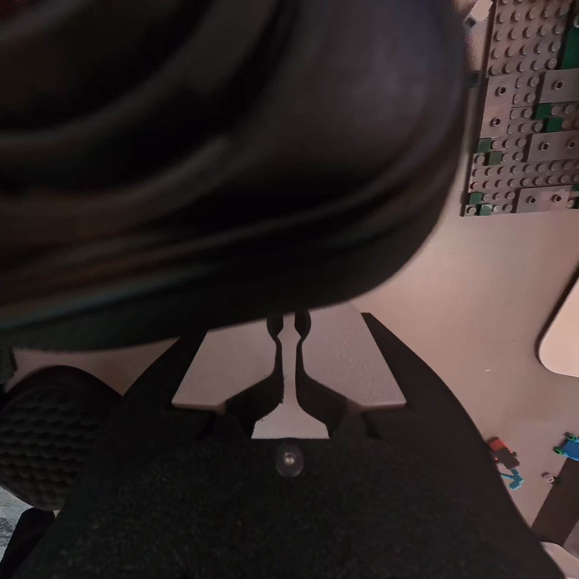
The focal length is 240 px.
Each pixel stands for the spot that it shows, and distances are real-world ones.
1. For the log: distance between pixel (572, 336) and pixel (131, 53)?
311 mm.
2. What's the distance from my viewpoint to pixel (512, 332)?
204 mm.
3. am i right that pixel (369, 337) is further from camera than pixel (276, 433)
No.
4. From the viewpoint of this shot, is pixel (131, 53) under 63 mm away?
Yes.
